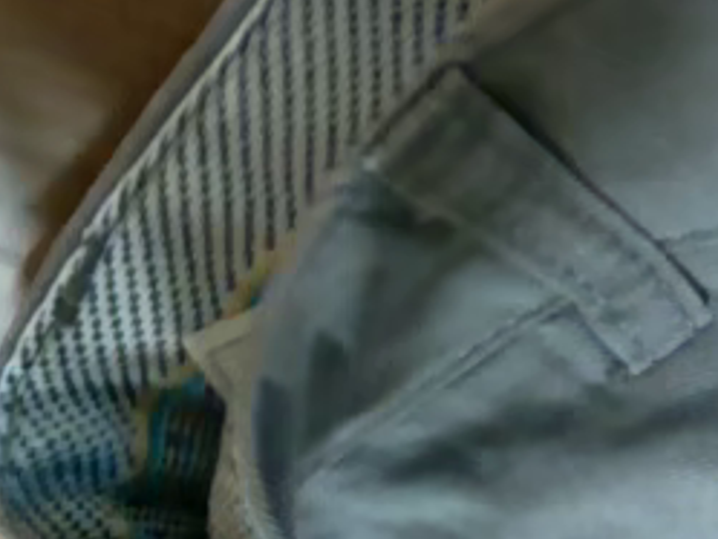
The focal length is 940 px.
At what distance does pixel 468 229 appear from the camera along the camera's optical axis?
0.109m

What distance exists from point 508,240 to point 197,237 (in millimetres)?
36

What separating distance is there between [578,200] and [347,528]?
5.5 cm

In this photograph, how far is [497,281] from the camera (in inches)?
4.44

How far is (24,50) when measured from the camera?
0.288 feet

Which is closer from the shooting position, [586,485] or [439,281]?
[439,281]

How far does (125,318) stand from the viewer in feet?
0.350

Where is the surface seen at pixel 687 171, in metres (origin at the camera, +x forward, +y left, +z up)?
(0.111, -0.038, 0.011)

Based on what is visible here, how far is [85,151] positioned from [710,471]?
0.320 feet

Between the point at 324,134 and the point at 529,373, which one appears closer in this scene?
the point at 324,134

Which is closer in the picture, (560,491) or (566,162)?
(566,162)

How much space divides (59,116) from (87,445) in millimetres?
44

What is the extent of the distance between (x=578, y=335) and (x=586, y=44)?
3.7cm

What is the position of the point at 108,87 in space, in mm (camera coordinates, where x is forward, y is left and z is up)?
(92, 25, 18)

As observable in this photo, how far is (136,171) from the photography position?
9.7 cm

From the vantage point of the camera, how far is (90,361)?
10.9cm

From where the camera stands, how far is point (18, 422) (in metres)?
0.111

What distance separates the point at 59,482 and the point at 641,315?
3.02 inches

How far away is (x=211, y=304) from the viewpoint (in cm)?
10.8

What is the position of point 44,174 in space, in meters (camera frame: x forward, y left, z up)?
(0.095, 0.033, 0.010)

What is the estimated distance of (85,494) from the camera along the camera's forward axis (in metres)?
0.119
